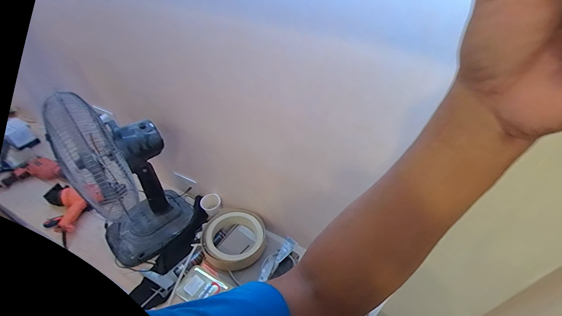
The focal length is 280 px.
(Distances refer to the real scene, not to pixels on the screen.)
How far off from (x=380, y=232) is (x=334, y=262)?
60mm

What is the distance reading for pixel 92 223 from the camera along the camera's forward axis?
113.2 centimetres

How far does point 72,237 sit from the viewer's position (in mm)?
1086

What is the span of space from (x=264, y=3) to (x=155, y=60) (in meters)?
0.34

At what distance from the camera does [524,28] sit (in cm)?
15.4

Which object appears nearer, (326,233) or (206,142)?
(326,233)

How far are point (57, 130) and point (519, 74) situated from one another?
2.868 ft

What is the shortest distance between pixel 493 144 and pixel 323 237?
0.578 feet

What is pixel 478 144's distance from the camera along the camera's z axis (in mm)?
193

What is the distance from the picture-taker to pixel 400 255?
24.5 centimetres

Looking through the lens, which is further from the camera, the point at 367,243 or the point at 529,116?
the point at 367,243

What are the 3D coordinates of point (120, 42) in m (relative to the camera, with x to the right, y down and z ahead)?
(-0.341, -0.245, 0.600)

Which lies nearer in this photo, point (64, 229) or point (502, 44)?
point (502, 44)

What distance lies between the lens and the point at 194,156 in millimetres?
1158

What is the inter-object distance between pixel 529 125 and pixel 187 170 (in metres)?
1.16

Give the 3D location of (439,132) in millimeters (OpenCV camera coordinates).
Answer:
(121, -19, 216)

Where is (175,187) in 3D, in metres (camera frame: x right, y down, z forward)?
(-0.449, 0.124, 1.208)

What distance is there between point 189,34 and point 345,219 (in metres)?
0.59

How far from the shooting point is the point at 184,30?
0.64m

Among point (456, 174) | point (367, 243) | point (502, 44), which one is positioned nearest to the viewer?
point (502, 44)

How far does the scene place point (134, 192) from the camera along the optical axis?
1.15 metres

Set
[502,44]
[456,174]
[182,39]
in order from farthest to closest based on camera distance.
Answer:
[182,39]
[456,174]
[502,44]

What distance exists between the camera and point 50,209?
1140 millimetres
